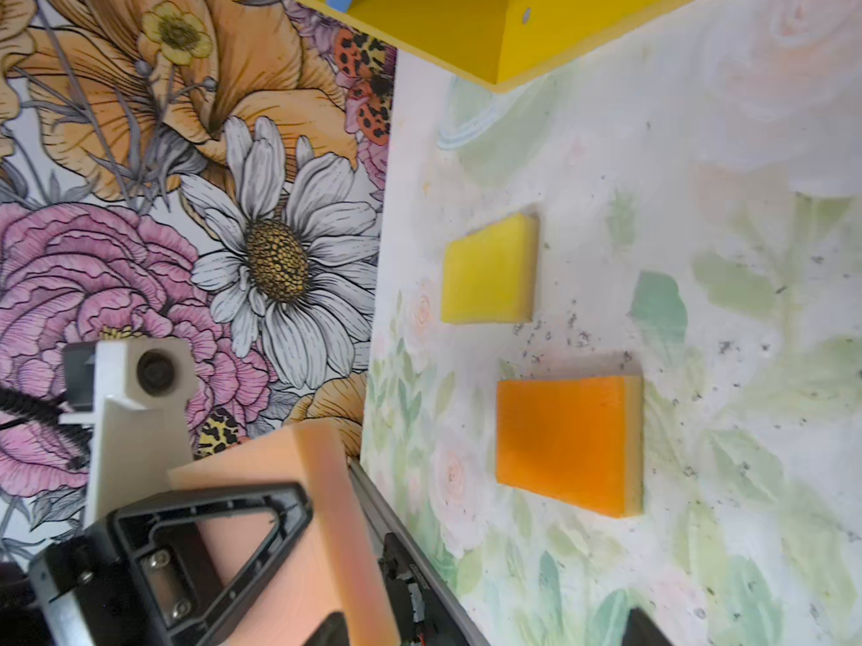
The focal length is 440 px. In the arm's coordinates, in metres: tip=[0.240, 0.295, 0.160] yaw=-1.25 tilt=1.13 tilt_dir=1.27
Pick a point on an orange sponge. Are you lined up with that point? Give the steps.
Orange sponge: at (568, 425)
Spot straight below the gripper: (808, 542)
Error right in the image ≈ -0.110 m
Error up in the image ≈ 0.043 m
Image right, in the arm's axes = (cos(yaw), sin(yaw)) = (cos(-1.25), sin(-1.25)) = (0.315, -0.949)
Image up, in the arm's axes = (-sin(yaw), cos(yaw)) = (0.949, 0.315)
Move = error right · image right + error up · image up = -0.110 · (0.315, -0.949) + 0.043 · (0.949, 0.315) = (0.006, 0.118) m
Target = tip + move = (0.240, 0.295) + (0.006, 0.118) = (0.246, 0.413) m
Length of the move = √(0.006² + 0.118²) = 0.118 m
Lined up (within 0.02 m)? 0.118 ≥ 0.02, so no
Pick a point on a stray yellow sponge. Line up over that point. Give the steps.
Stray yellow sponge: at (490, 260)
Spot straight below the gripper: (808, 542)
Error right in the image ≈ -0.193 m
Error up in the image ≈ 0.161 m
Image right, in the arm's axes = (cos(yaw), sin(yaw)) = (cos(-1.25), sin(-1.25)) = (0.315, -0.949)
Image up, in the arm's axes = (-sin(yaw), cos(yaw)) = (0.949, 0.315)
Move = error right · image right + error up · image up = -0.193 · (0.315, -0.949) + 0.161 · (0.949, 0.315) = (0.092, 0.234) m
Target = tip + move = (0.240, 0.295) + (0.092, 0.234) = (0.332, 0.529) m
Length of the move = √(0.092² + 0.234²) = 0.251 m
Lined up to begin with (within 0.02 m)? 0.251 ≥ 0.02, so no
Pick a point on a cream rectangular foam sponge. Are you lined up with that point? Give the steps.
Cream rectangular foam sponge: at (329, 577)
Spot straight below the gripper: (808, 542)
Error right in the image ≈ -0.098 m
Error up in the image ≈ -0.013 m
Image right, in the arm's axes = (cos(yaw), sin(yaw)) = (cos(-1.25), sin(-1.25)) = (0.315, -0.949)
Image up, in the arm's axes = (-sin(yaw), cos(yaw)) = (0.949, 0.315)
Move = error right · image right + error up · image up = -0.098 · (0.315, -0.949) + (-0.013) · (0.949, 0.315) = (-0.043, 0.089) m
Target = tip + move = (0.240, 0.295) + (-0.043, 0.089) = (0.197, 0.384) m
Length of the move = √((-0.043)² + 0.089²) = 0.099 m
Lined up (within 0.02 m)? 0.099 ≥ 0.02, so no
